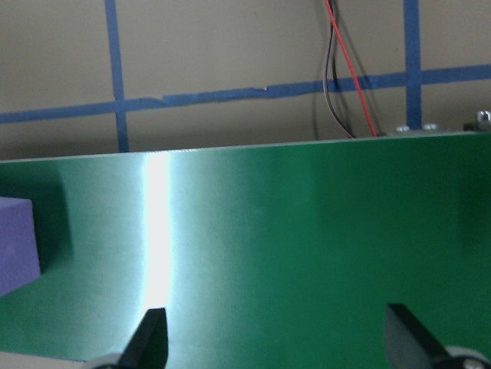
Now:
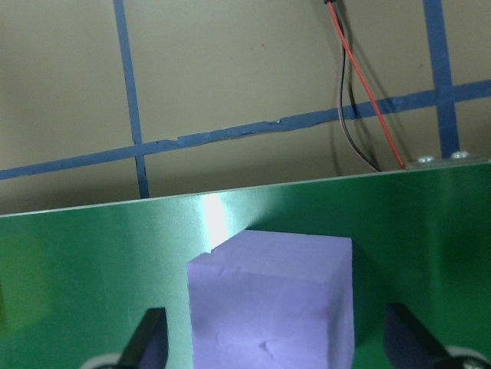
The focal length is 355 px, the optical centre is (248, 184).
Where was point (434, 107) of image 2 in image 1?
[404, 87]
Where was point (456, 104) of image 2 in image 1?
[422, 86]
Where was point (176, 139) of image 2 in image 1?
[160, 98]
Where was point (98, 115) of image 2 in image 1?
[76, 67]
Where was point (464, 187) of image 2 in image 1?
[432, 153]
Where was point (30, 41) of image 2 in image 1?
out of view
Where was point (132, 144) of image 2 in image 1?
[113, 100]
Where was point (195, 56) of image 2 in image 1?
[185, 17]
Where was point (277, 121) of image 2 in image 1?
[264, 89]
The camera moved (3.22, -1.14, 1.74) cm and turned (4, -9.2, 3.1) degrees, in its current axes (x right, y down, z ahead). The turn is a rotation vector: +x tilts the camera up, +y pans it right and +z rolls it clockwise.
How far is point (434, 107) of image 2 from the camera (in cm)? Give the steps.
Same point in image 1: (404, 87)
Lens distortion: small
Corrected for the turn = (404, 87) rotated by (-4, 9.2, -3.1) degrees = (469, 96)
Parallax in x = 469 − 434 = 35 px
Pixels from centre = 469 − 248 = 221 px
Depth = (focal length × move right − pixels from centre × move ahead) / parallax = (355 × 3.22 − 221 × 1.74) / 35 = (1143.1 − 384.54) / 35 = 758.56 / 35 = 21.7 cm
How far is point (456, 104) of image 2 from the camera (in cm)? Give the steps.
Same point in image 1: (422, 86)
Lens distortion: small
Corrected for the turn = (422, 86) rotated by (-4, 9.2, -3.1) degrees = (490, 93)
Parallax in x = 490 − 456 = 34 px
Pixels from centre = 490 − 248 = 242 px
Depth = (focal length × move right − pixels from centre × move ahead) / parallax = (355 × 3.22 − 242 × 1.74) / 34 = (1143.1 − 421.08) / 34 = 722.02 / 34 = 21.2 cm
